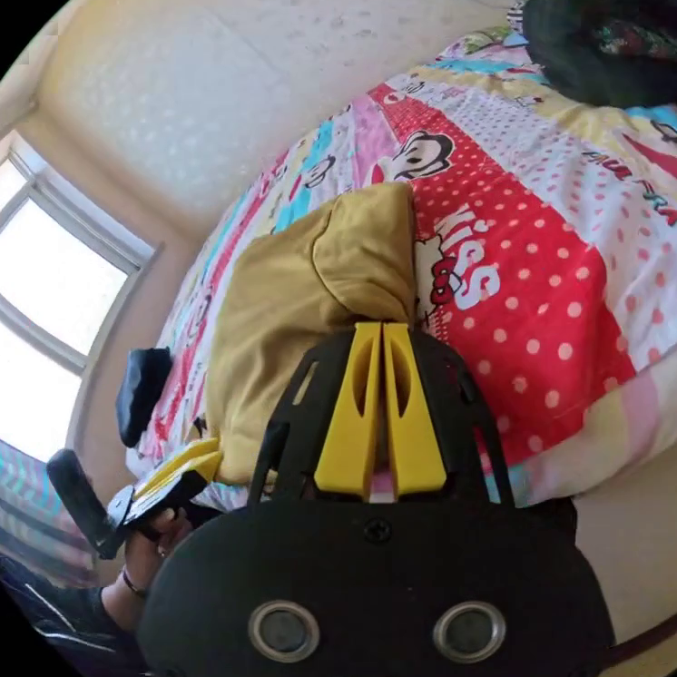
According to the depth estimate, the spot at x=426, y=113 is 37.5cm from the camera.
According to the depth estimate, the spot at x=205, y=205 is 148.2cm from the camera.
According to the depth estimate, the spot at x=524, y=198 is 14.0cm from the camera.
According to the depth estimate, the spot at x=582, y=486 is 8.2cm from the camera.
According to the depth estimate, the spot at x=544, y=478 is 9.1cm from the camera.
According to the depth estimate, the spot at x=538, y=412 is 8.7cm from the camera.
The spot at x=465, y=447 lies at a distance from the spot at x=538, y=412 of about 5.8cm.
